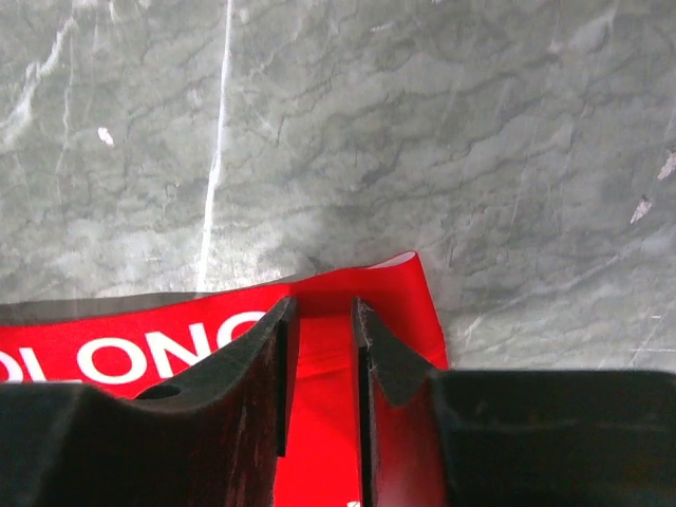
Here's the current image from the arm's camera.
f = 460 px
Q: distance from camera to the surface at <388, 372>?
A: Around 0.084 m
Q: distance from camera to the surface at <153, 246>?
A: Around 0.150 m
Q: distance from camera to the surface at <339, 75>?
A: Around 0.126 m
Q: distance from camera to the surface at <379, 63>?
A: Around 0.124 m
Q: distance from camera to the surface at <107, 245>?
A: Around 0.151 m
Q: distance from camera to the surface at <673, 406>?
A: Around 0.033 m
